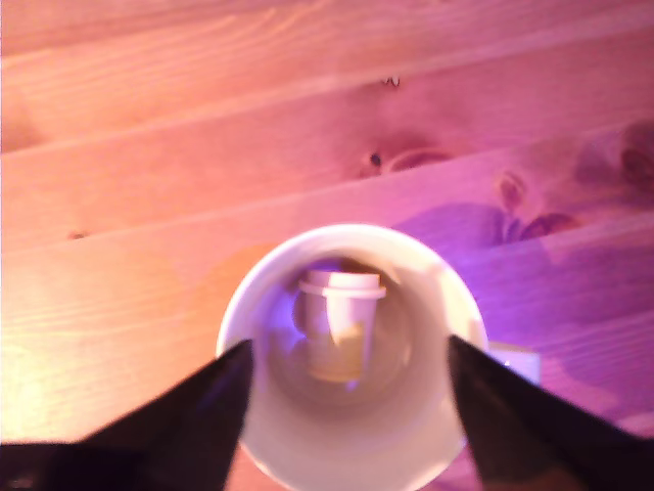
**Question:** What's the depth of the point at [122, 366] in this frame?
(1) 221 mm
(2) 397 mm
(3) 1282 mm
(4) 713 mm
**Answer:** 1

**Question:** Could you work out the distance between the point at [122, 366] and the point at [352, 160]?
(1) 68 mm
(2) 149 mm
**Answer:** 2

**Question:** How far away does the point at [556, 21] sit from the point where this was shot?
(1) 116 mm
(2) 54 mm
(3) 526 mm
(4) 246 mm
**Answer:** 4

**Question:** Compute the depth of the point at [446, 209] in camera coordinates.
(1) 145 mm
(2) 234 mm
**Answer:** 2

